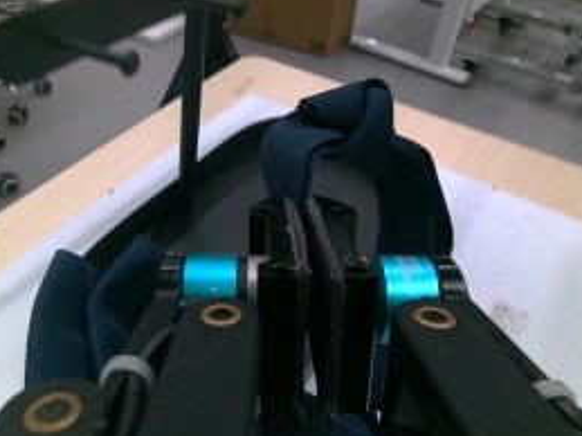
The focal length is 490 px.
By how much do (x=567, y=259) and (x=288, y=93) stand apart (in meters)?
0.32

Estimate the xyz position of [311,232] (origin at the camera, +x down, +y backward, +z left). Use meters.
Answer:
(0.003, -0.097, -0.004)

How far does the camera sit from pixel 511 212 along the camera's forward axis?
40.9 cm

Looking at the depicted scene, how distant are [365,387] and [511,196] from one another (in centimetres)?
38.3

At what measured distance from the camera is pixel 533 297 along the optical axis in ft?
1.14

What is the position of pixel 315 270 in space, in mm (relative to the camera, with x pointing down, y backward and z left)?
(10, -90, -4)

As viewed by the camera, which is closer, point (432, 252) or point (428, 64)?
point (432, 252)

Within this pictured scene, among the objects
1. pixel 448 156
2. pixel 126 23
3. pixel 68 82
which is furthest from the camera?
pixel 68 82

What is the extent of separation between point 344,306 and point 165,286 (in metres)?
0.03

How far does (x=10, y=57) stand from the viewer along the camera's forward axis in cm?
16.0

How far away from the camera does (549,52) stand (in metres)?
2.13

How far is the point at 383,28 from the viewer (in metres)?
2.20

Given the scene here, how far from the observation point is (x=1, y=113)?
5.068ft

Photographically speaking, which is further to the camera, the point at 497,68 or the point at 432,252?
the point at 497,68

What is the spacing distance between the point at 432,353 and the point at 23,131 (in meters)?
1.70

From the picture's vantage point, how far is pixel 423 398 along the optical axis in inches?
2.52

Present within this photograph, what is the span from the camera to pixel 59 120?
1.56 m

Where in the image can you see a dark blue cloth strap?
(358, 158)
